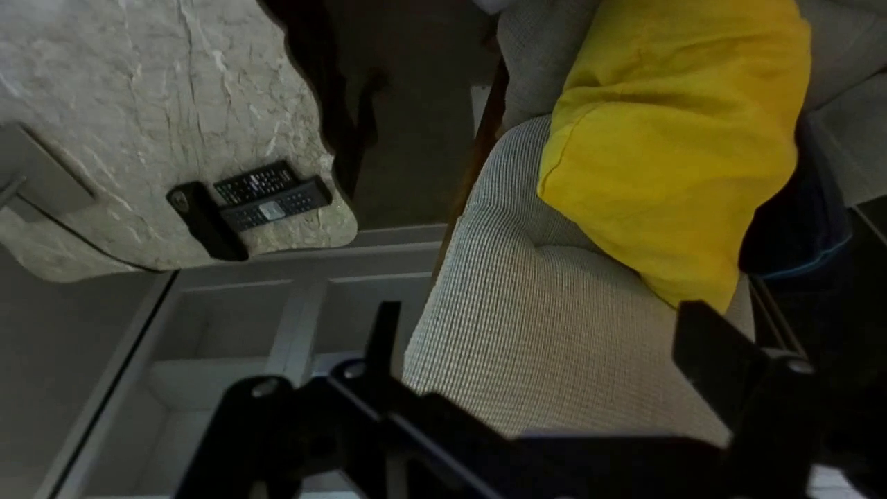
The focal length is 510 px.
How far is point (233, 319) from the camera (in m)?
1.469
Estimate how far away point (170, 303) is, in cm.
137.0
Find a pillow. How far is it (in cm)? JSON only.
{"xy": [679, 152], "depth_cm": 45.5}
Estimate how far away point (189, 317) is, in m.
1.432
